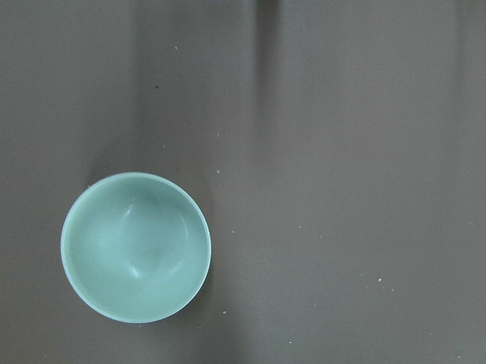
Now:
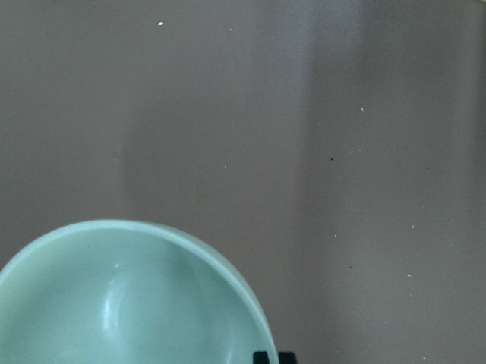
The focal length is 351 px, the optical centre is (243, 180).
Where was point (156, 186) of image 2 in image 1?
[17, 116]
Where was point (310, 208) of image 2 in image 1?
[143, 126]
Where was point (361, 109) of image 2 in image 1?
[176, 47]
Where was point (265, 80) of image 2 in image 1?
[100, 25]
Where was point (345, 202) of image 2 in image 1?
[169, 120]
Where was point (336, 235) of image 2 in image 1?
[164, 145]
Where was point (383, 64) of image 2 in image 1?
[189, 12]
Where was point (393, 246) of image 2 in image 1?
[205, 150]
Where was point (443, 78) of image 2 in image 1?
[232, 22]
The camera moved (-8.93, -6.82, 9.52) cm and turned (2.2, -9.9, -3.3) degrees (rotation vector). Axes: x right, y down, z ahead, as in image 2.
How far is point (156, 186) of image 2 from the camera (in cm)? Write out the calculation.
In image 1: (17, 116)
Lens distortion: small
Without the rotation = (17, 116) rotated by (-2.2, 9.9, 3.3) degrees = (99, 125)
Parallax in y = 125 - 186 = -61 px
Pixels from centre = 125 - 180 = -55 px
Depth = (focal length · move down - pixels from centre · move ahead) / parallax = (351 · (-6.82) - (-55) · 9.52) / (-61) = (-2393.82 - (-523.6)) / (-61) = -1870.22 / (-61) = 30.7 cm
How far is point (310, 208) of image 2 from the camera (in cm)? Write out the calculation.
In image 1: (143, 126)
Lens distortion: small
Without the rotation = (143, 126) rotated by (-2.2, 9.9, 3.3) degrees = (209, 138)
Parallax in x = 209 - 310 = -101 px
Pixels from centre = 209 - 243 = -34 px
Depth = (focal length · move right - pixels from centre · move ahead) / parallax = (351 · (-8.93) - (-34) · 9.52) / (-101) = (-3134.43 - (-323.68)) / (-101) = -2810.75 / (-101) = 27.8 cm
